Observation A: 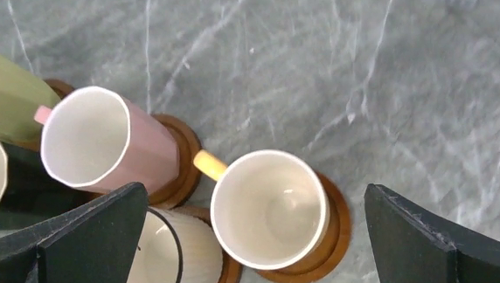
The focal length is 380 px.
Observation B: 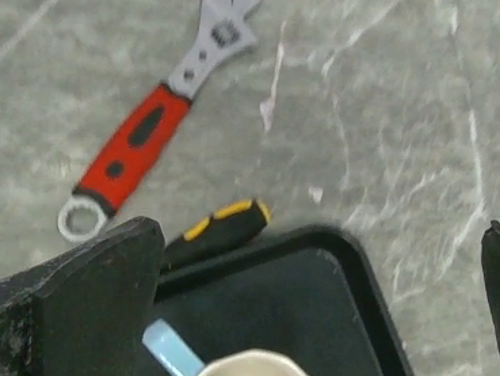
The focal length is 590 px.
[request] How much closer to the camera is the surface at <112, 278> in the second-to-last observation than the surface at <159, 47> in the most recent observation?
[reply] 0.363 meters
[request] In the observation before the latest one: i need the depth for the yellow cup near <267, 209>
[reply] 0.364 meters
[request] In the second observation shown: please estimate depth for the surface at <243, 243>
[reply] 0.431 meters
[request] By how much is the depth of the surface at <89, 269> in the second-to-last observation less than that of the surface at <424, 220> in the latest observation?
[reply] 0.369 meters
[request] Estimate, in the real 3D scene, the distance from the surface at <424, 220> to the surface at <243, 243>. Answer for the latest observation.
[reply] 0.157 meters
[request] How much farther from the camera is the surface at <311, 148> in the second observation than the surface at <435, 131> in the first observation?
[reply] 0.134 meters
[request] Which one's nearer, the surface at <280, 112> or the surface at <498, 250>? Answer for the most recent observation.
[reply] the surface at <498, 250>
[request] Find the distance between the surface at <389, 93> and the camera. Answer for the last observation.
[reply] 0.505 meters
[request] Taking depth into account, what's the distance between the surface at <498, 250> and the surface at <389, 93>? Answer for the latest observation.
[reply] 0.395 meters
